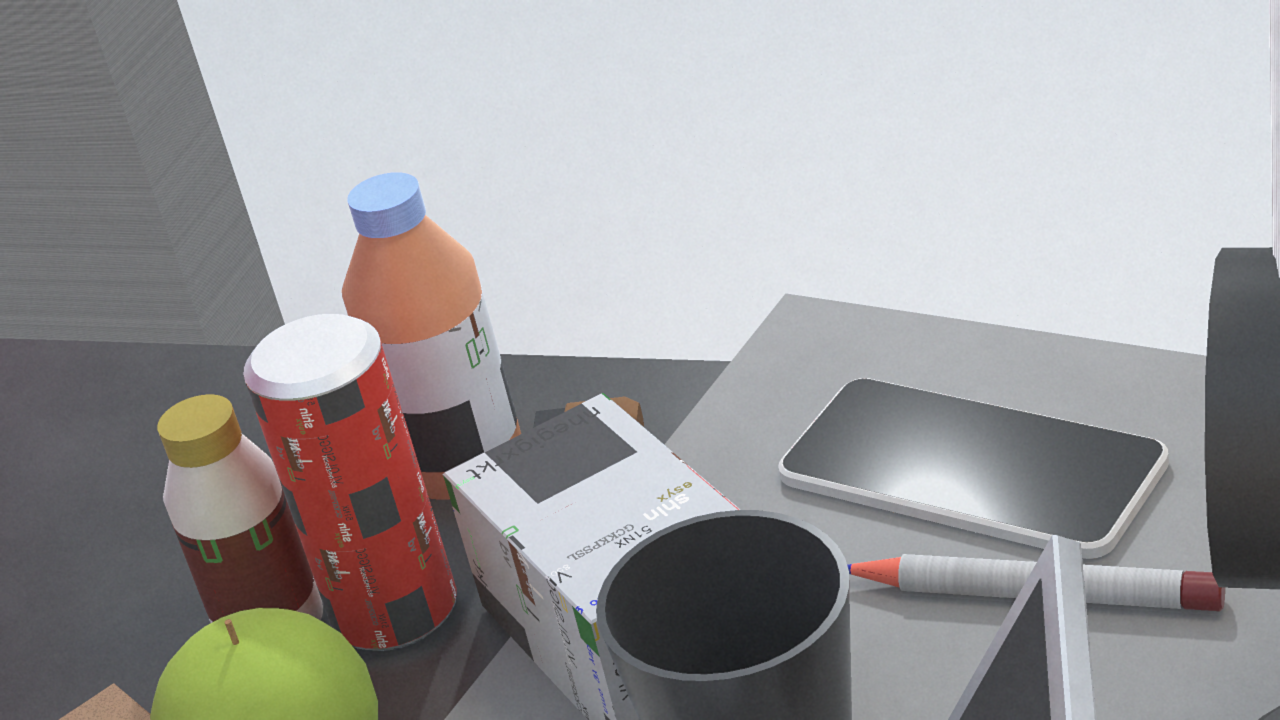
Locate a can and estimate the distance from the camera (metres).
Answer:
(352, 480), 0.880 metres

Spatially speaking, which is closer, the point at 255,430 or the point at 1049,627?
the point at 1049,627

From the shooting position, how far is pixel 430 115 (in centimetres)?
319.5

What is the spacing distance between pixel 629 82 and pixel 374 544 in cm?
231.2

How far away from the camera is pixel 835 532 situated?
93.8cm

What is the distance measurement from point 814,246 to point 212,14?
4.263 ft

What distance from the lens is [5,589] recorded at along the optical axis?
1015 millimetres

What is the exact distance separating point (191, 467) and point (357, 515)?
69 mm

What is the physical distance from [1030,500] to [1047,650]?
34.3 cm

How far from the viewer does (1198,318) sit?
2.48m

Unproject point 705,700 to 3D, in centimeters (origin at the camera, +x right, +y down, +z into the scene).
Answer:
(2.1, 10.8, 73.4)

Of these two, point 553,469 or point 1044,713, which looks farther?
point 553,469

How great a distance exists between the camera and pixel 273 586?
928mm

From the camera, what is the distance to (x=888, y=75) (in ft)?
9.98

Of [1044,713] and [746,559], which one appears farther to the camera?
[746,559]

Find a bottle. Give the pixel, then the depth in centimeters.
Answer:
(428, 327), 95.9 centimeters

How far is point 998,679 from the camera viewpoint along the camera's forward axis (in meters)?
0.61

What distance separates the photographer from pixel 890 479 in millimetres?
946

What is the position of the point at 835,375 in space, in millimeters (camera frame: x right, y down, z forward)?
(86, 7, 1027)
